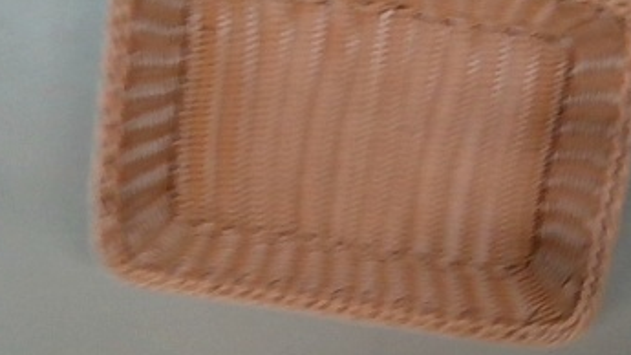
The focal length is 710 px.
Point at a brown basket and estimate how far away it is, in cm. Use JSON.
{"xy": [361, 129], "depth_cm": 52.1}
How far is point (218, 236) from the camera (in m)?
0.525
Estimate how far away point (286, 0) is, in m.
0.503
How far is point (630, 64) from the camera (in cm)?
45.8
